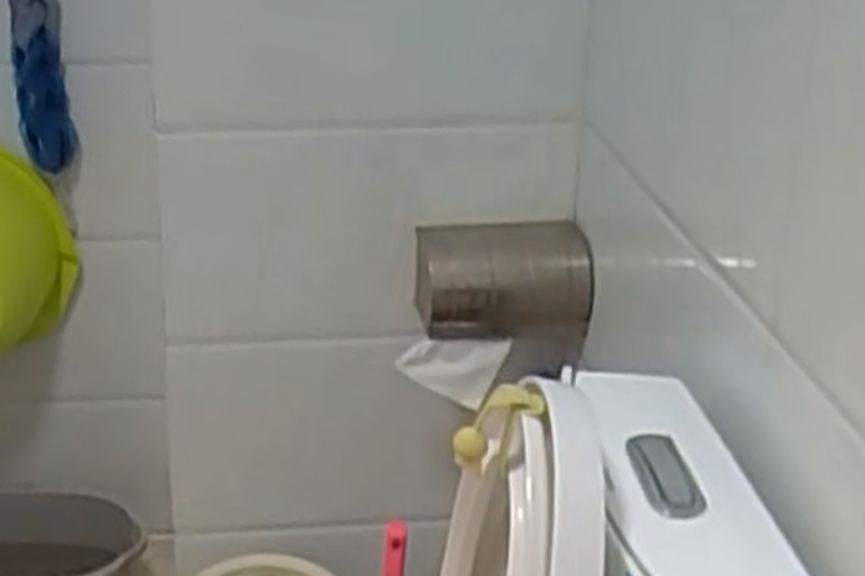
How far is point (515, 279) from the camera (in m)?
1.426
